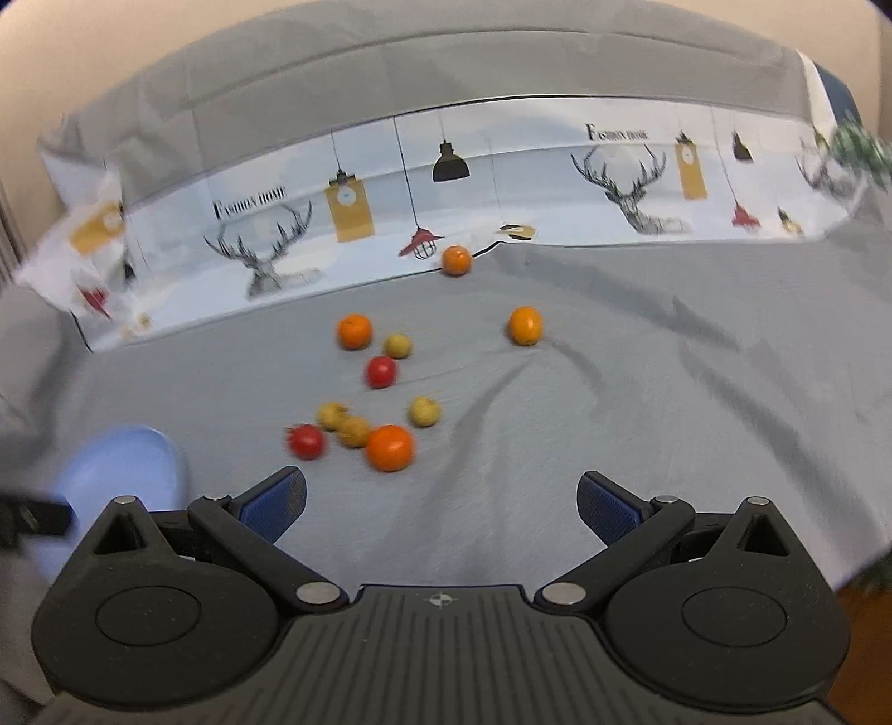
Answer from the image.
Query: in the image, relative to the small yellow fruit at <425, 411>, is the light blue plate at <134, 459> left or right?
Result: left
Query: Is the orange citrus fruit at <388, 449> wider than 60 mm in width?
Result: no
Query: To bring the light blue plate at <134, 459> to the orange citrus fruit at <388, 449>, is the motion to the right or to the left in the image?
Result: right
